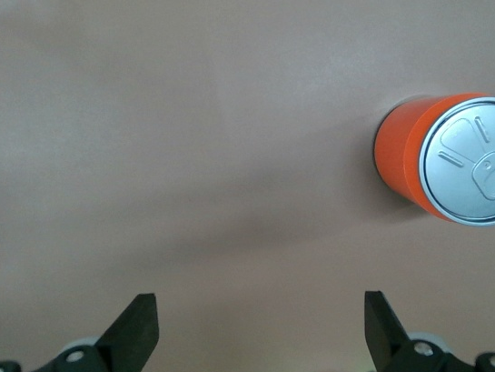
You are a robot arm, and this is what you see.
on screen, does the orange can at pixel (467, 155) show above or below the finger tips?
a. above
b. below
a.

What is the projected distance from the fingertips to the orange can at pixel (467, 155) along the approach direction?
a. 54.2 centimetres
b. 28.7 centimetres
b.

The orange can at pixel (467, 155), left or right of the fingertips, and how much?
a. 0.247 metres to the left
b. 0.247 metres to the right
b.

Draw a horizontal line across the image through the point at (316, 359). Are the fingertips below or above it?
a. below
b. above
b.

